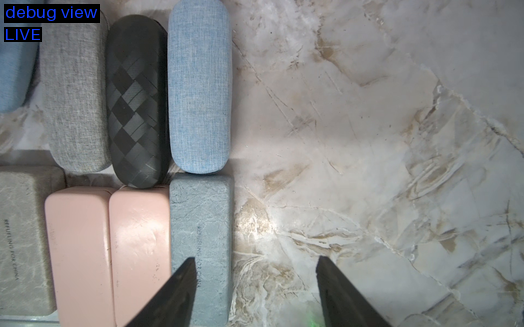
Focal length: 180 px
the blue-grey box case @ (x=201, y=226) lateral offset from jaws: 2.4 inches to the left
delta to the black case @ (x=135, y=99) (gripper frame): 4.6 inches to the left; 2.4 inches up; 4.6 inches forward
